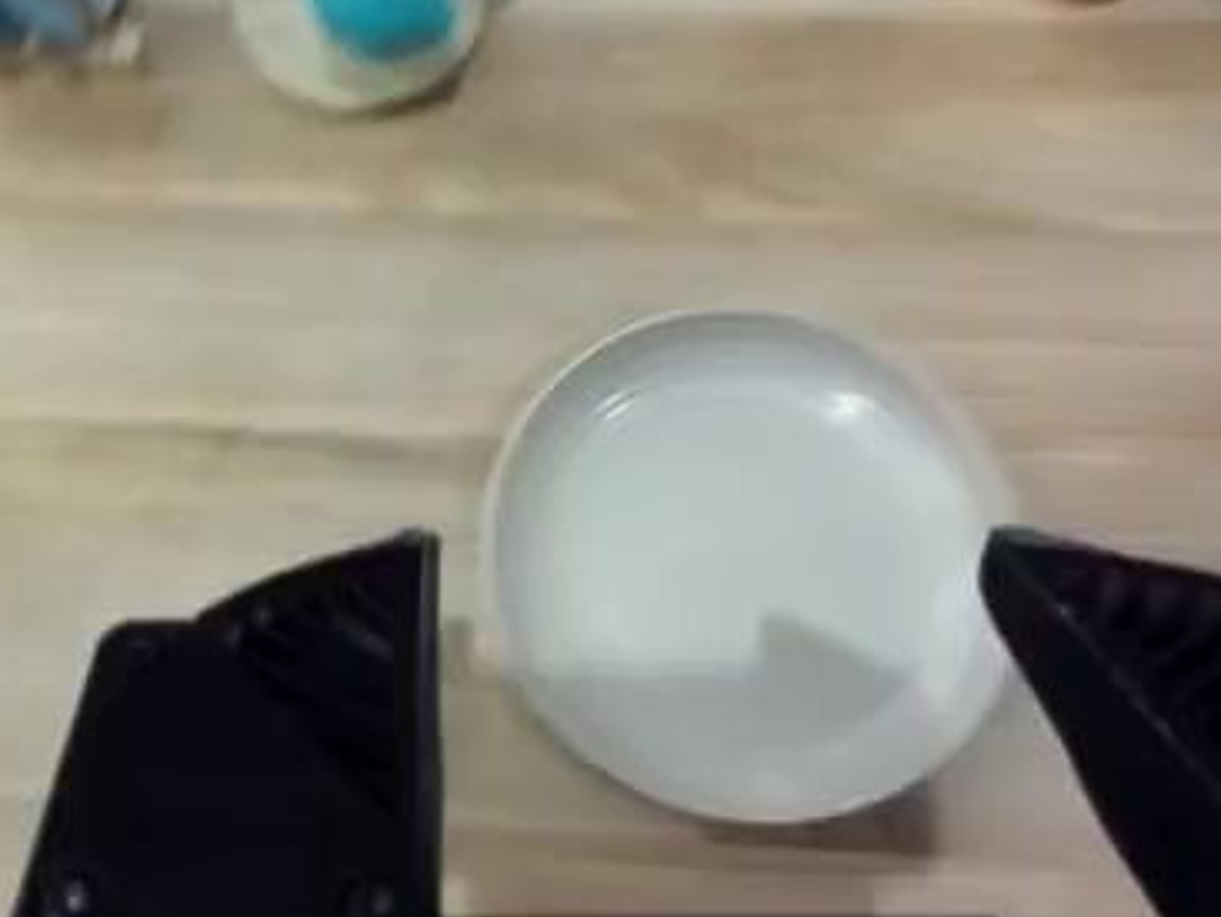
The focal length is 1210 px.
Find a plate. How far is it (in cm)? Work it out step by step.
Location: (748, 505)
Edges: (747, 315), (747, 818)
Size in the image = 818 − 315 = 503 px
True size ≈ 18.2 cm
Depth = focal length × true size / size in the image = 1210 × 18.2 / 503 = 43.8 cm
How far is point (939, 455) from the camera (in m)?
0.44
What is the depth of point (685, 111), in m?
0.48
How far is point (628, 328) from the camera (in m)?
0.45
